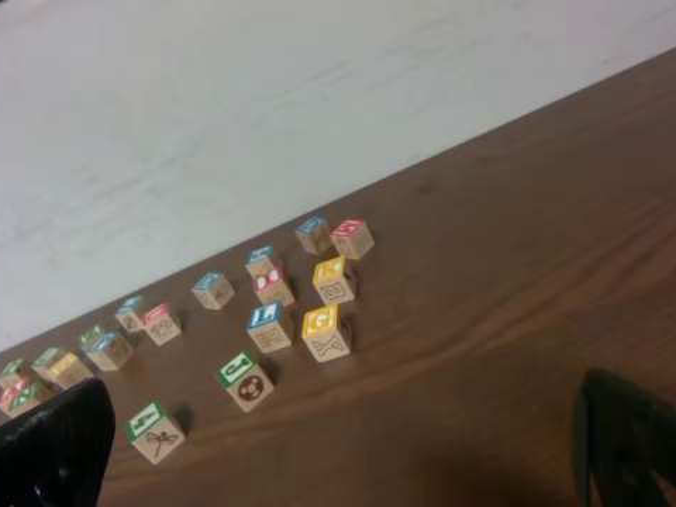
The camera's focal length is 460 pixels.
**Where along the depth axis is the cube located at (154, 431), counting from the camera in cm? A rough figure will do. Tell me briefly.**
The z-distance from the camera to the cube located at (154, 431) is 35 centimetres.

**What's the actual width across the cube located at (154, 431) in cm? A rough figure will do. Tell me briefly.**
The real width of the cube located at (154, 431) is roughly 3 centimetres.

